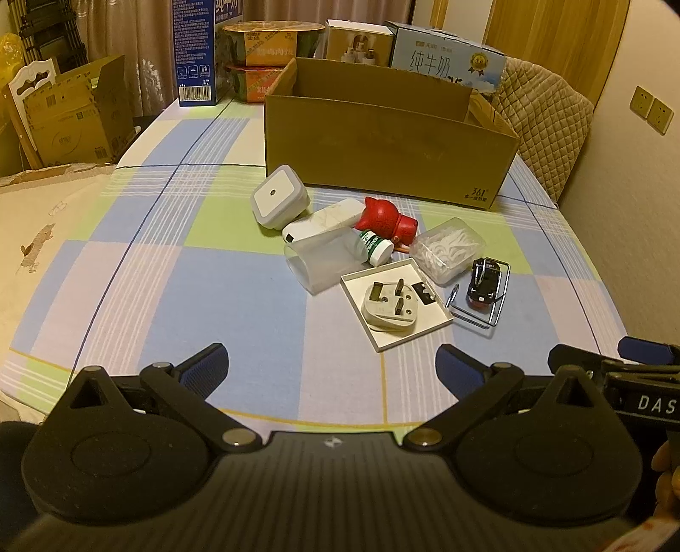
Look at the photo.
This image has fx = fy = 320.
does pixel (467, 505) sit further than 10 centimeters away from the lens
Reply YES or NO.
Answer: NO
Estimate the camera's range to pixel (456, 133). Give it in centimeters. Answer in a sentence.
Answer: The range from the camera to pixel (456, 133) is 34.3 centimeters.
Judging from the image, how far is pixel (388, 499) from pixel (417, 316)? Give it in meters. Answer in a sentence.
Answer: The Euclidean distance from pixel (388, 499) to pixel (417, 316) measures 0.270 meters.
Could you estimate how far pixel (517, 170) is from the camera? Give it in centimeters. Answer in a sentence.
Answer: From where the picture was taken, pixel (517, 170) is about 54.1 centimeters away.
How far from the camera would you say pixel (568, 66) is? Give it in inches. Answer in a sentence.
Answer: In camera coordinates, pixel (568, 66) has a depth of 23.7 inches.
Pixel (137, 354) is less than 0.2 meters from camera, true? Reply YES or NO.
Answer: NO
